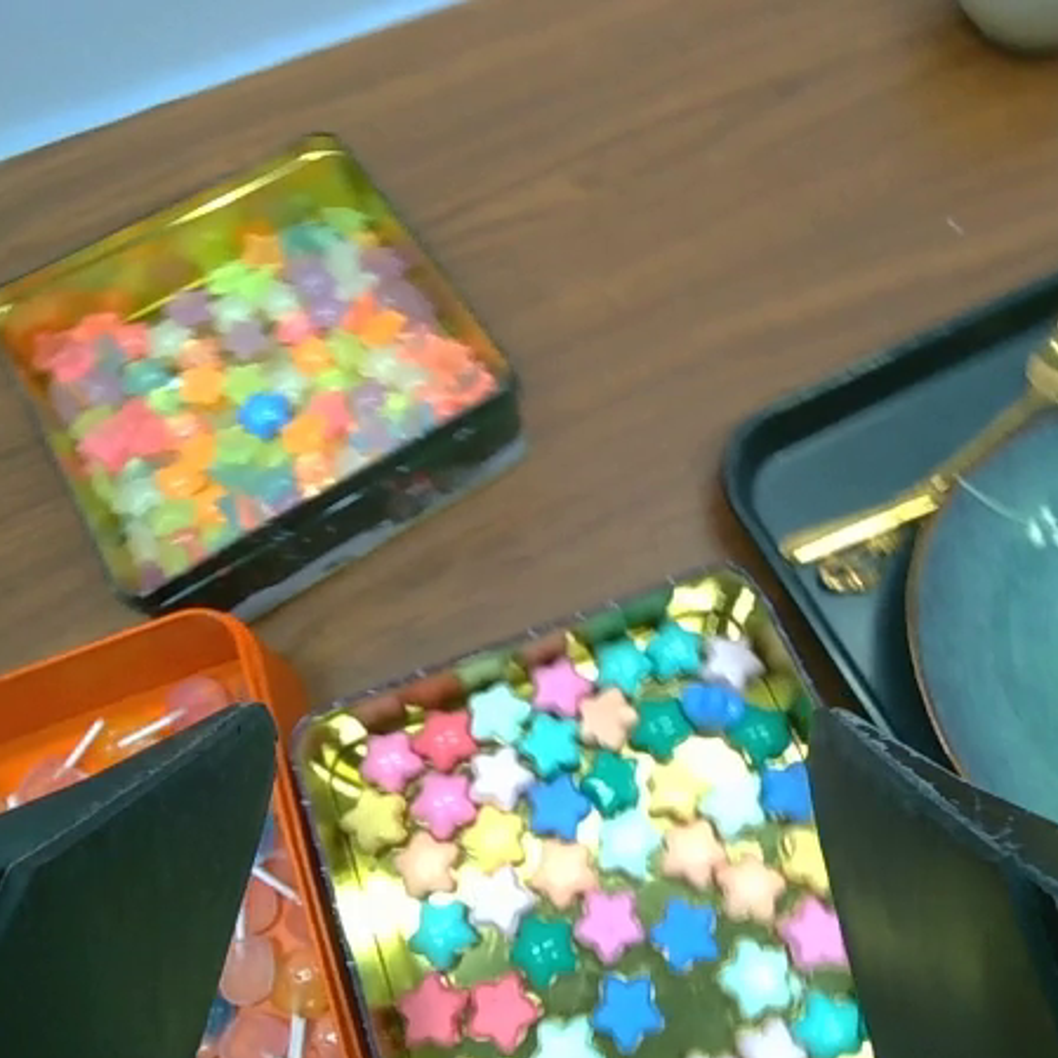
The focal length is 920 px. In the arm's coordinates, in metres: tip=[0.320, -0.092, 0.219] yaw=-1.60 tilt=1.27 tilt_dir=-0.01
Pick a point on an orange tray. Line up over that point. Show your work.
Orange tray: pixel (27, 717)
Going straight down, the gripper lands at: (594, 868)
Offset right in the picture ≈ -0.217 m
Offset up in the picture ≈ 0.057 m
Picture right, in the arm's axes = (cos(yaw), sin(yaw)) = (cos(-1.60), sin(-1.60)) = (-0.029, -1.000)
Picture up, in the arm's axes = (-sin(yaw), cos(yaw)) = (1.000, -0.029)
Move = offset right · picture right + offset up · picture up = -0.217 · (-0.029, -1.000) + 0.057 · (1.000, -0.029) = (0.063, 0.215) m
Target = tip + move = (0.320, -0.092) + (0.063, 0.215) = (0.383, 0.123) m
Distance to move = √(0.063² + 0.215²) = 0.224 m
Already lined up (within 0.02 m)? 0.224 ≥ 0.02, so no
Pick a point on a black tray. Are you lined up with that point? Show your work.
Black tray: pixel (849, 441)
Going straight down, the gripper lands at: (594, 868)
Offset right in the picture ≈ 0.113 m
Offset up in the picture ≈ 0.180 m
Picture right, in the arm's axes = (cos(yaw), sin(yaw)) = (cos(-1.60), sin(-1.60)) = (-0.029, -1.000)
Picture up, in the arm's axes = (-sin(yaw), cos(yaw)) = (1.000, -0.029)
Move = offset right · picture right + offset up · picture up = 0.113 · (-0.029, -1.000) + 0.180 · (1.000, -0.029) = (0.177, -0.118) m
Target = tip + move = (0.320, -0.092) + (0.177, -0.118) = (0.497, -0.210) m
Distance to move = √(0.177² + (-0.118)²) = 0.213 m
Lined up (within 0.02 m)? 0.213 ≥ 0.02, so no
